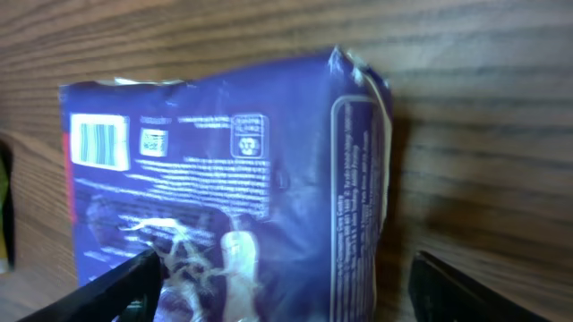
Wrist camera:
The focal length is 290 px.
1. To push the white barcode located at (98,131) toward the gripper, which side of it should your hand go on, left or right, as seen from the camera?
left
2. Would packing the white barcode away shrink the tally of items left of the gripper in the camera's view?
yes
